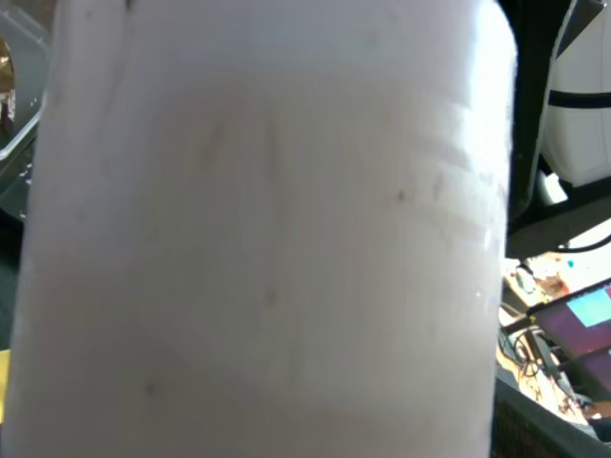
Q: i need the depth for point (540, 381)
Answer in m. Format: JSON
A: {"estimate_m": 1.77}
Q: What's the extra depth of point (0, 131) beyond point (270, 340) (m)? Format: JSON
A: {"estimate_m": 0.37}
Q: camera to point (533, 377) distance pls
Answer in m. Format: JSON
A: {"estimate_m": 1.73}
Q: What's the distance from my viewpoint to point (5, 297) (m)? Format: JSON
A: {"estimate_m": 0.37}
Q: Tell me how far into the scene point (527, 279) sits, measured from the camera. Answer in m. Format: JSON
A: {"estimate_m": 3.15}
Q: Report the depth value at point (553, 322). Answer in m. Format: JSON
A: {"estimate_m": 1.51}
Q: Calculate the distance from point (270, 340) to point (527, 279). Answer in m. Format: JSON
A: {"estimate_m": 3.53}
